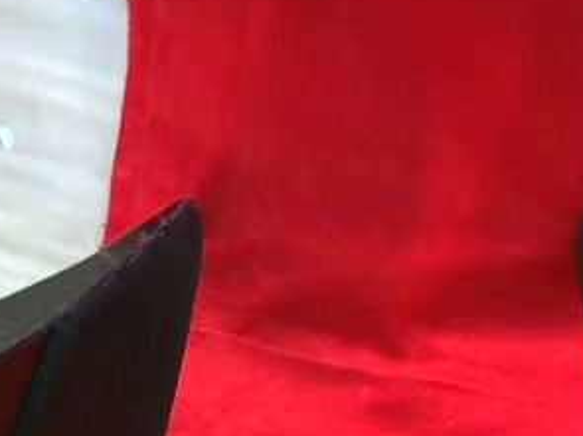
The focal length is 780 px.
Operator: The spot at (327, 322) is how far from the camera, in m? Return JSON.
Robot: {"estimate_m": 0.162}
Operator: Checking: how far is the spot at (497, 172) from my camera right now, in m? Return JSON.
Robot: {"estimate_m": 0.143}
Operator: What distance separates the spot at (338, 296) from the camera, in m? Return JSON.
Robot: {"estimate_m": 0.160}
